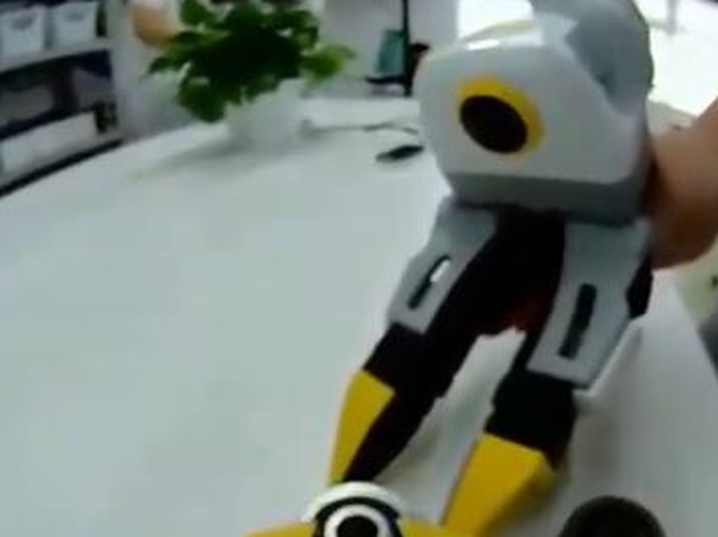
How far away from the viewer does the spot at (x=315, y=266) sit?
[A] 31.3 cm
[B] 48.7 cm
A

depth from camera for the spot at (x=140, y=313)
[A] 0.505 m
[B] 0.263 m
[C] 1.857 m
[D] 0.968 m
B

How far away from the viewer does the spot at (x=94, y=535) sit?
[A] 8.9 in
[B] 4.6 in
B

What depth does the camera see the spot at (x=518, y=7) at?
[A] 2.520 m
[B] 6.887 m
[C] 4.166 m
C

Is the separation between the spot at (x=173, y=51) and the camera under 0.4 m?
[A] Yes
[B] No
B

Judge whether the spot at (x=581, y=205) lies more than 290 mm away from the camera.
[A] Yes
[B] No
B

